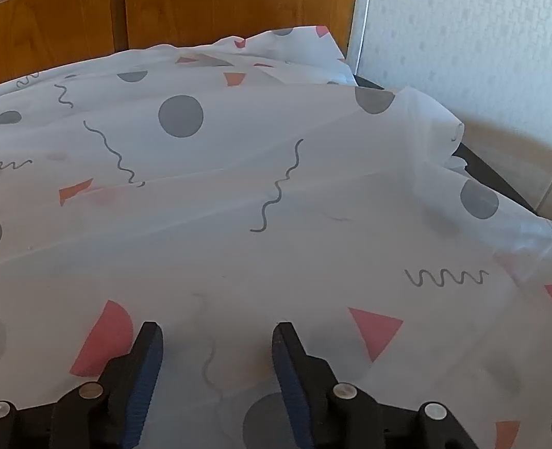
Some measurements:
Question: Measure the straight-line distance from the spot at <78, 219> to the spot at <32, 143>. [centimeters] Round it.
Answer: Close to 12cm.

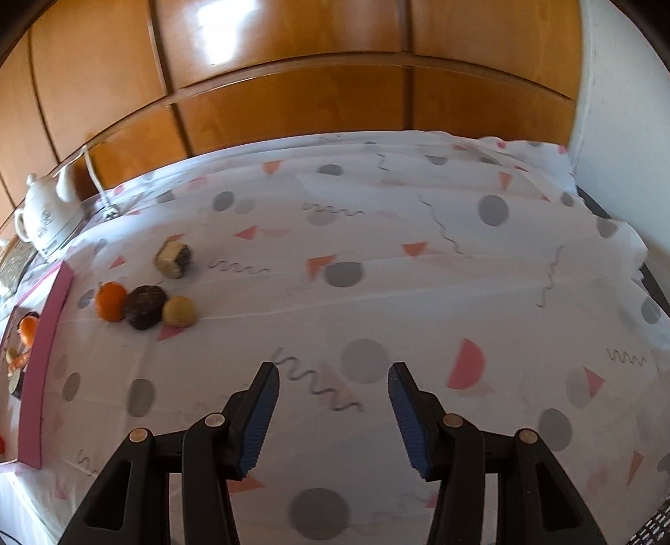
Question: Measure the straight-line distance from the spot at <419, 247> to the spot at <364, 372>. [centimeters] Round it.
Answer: Close to 13cm.

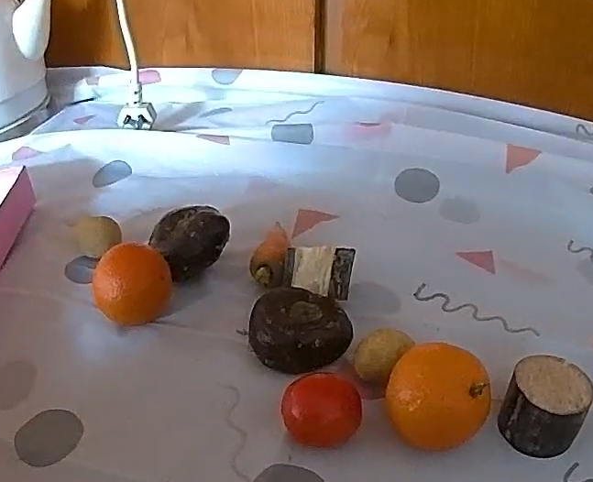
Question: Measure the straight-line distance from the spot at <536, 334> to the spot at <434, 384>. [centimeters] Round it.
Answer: Close to 10cm.

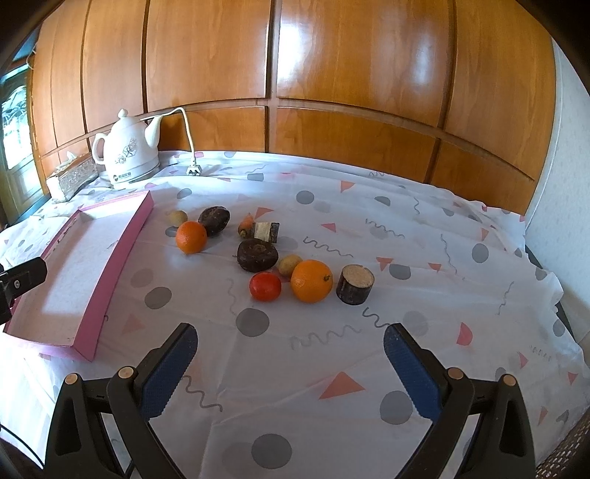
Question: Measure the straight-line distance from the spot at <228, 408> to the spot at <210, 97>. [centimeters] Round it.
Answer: Close to 58cm.

